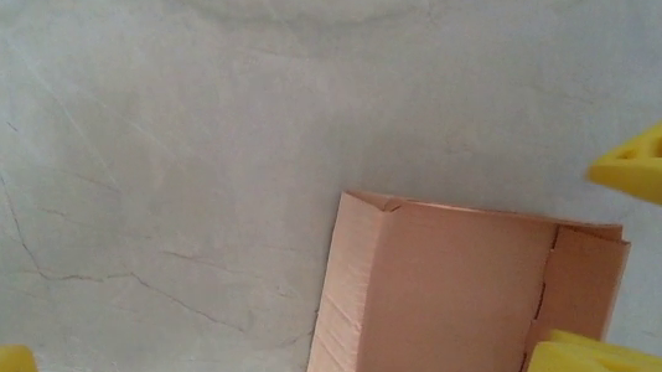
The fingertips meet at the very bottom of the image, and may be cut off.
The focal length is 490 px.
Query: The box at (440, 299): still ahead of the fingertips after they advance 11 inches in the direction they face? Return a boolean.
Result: false
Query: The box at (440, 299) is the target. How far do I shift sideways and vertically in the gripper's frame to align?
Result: right 3.5 inches, down 4.0 inches
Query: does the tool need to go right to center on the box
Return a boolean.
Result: true
